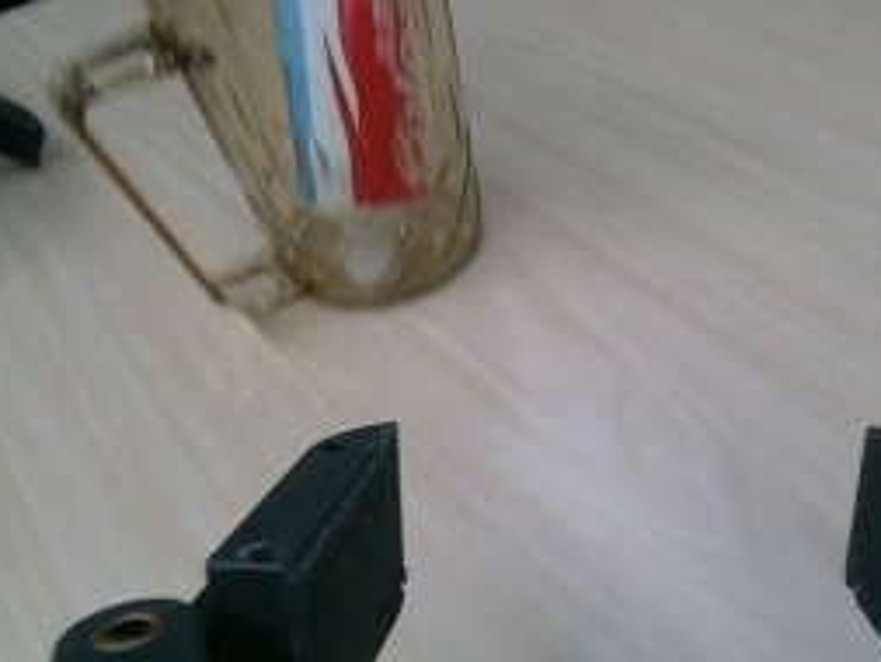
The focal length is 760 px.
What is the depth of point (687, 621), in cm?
17.1
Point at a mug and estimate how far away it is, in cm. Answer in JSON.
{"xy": [322, 78], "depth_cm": 18.7}
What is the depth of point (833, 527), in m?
0.183
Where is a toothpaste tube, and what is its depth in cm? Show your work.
Position in the image: (339, 36)
Endpoints: (292, 107), (413, 95)
Span in the image = √((413 - 292)² + (107 - 95)²) = 122 px
True span ≈ 3.1 cm
Distance = focal length × true span / span in the image = 760 × 3.1 / 122 = 19.3 cm
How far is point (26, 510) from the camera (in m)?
0.210
